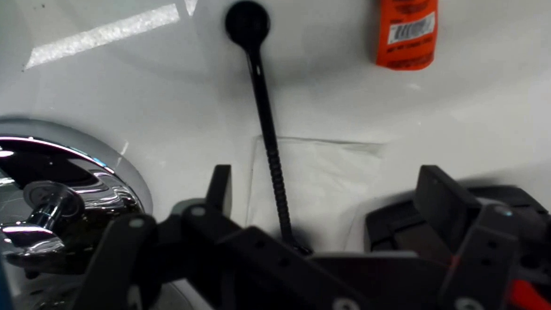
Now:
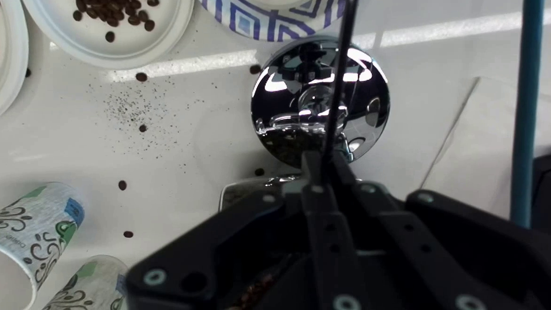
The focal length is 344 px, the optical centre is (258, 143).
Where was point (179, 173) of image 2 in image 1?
out of view
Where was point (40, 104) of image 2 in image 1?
out of view
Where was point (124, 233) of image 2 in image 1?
out of view
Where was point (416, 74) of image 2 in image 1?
[166, 144]
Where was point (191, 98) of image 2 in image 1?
out of view
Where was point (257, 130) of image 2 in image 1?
out of view
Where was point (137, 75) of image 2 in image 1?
out of view
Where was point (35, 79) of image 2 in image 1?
out of view
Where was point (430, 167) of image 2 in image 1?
hidden
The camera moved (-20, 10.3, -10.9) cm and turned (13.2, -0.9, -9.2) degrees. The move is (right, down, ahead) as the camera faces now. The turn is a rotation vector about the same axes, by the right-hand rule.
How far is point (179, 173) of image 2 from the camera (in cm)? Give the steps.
Match in image 1: out of view, so can't triangulate
Depth by eye ≈ 36.7 cm
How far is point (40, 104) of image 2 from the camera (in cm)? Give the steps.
Match in image 1: out of view, so can't triangulate
Depth by eye ≈ 34.4 cm
